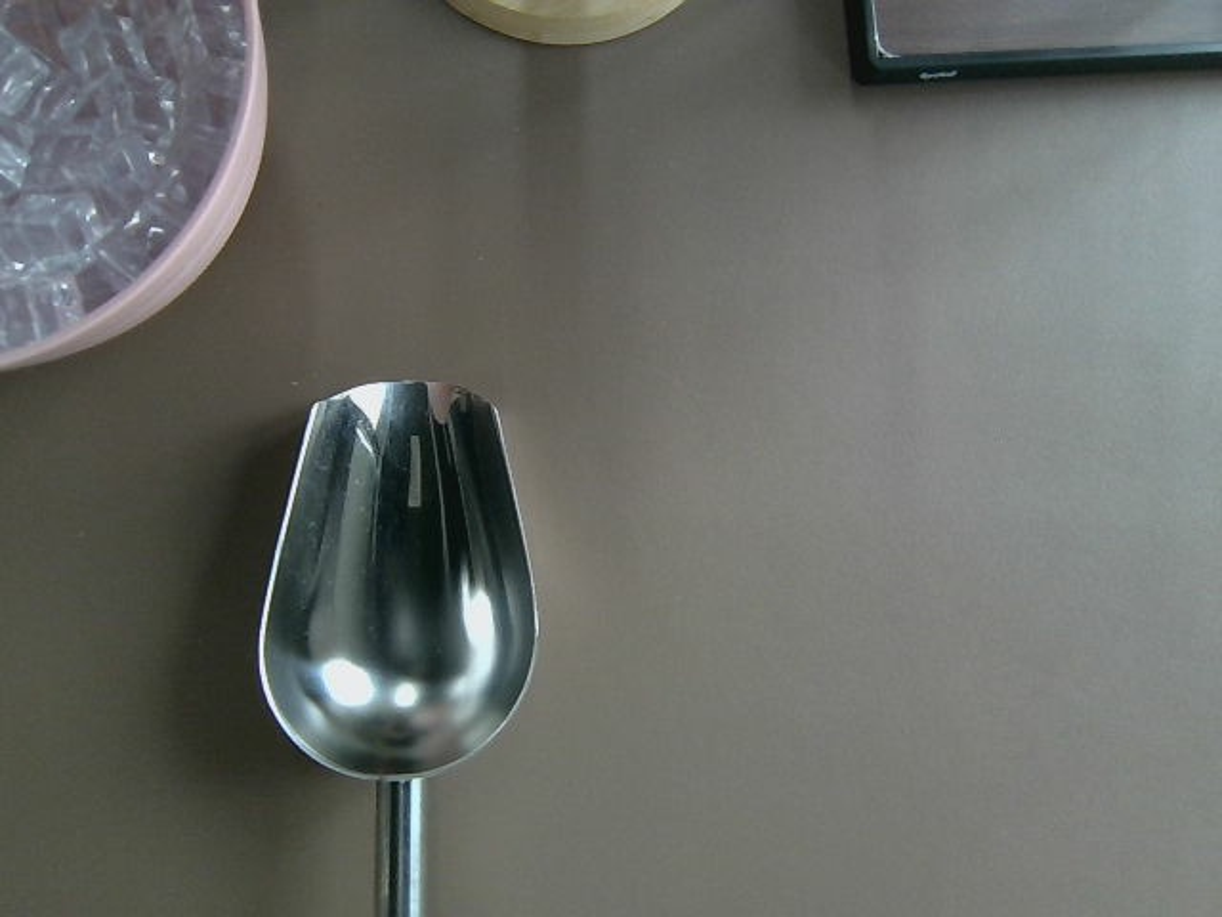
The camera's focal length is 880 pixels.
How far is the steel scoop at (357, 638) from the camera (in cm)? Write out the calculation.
Physical span ≈ 10.0 cm
Opposite edges: (259, 619), (531, 674)
Span in the image = √((531 − 259)² + (674 − 619)²) = 278 px
Distance from the camera = focal length × physical span ÷ span in the image = 880 × 10.0 ÷ 278 = 31.7 cm
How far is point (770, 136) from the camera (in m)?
0.38
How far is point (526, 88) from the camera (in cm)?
36.9
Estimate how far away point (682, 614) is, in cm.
36.7
